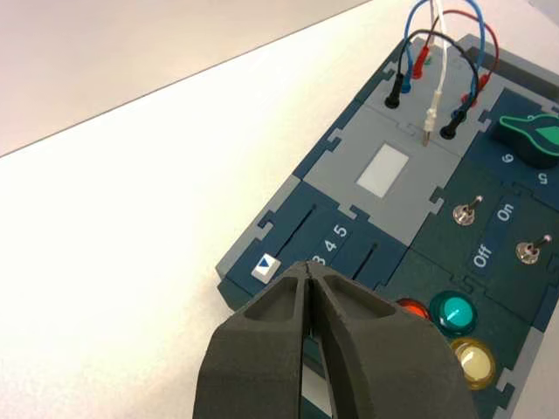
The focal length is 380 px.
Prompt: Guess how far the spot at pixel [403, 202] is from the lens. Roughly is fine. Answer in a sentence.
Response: The image puts the spot at pixel [403, 202] at a depth of 12 inches.

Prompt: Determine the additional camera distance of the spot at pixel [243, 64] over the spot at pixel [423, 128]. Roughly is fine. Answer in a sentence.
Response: Relative to the spot at pixel [423, 128], the spot at pixel [243, 64] is further back by 3 inches.

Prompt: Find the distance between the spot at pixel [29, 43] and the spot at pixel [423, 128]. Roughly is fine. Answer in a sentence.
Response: From the spot at pixel [29, 43] to the spot at pixel [423, 128] it is 15 inches.

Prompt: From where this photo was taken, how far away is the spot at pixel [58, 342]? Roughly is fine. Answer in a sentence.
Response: Looking through the camera, the spot at pixel [58, 342] is about 11 inches away.

